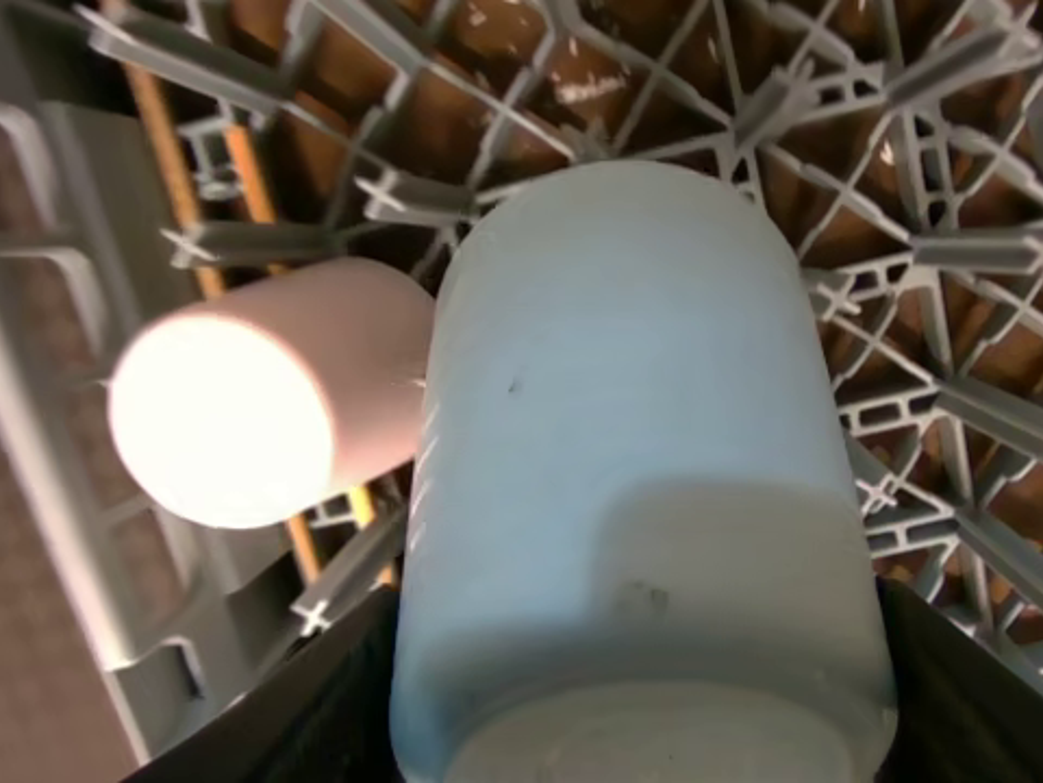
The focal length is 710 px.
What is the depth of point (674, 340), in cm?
8.4
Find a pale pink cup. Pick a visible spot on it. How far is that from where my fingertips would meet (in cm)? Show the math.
Where the fingertips would meet: at (626, 647), depth ~ 9.5 cm
Pale pink cup: at (266, 388), depth ~ 16.7 cm
Ahead = object depth - fingertip depth = 16.7 - 9.5 = 7.2 cm
Right of the fingertips ~ -8.6 cm
Down from the fingertips ~ -3.5 cm
Distance = sqrt(ahead**2 + right**2 + down**2) = sqrt(7.2**2 + (-8.6)**2 + (-3.5)**2) = 11.7 cm
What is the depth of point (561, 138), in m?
0.247
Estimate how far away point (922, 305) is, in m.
0.256
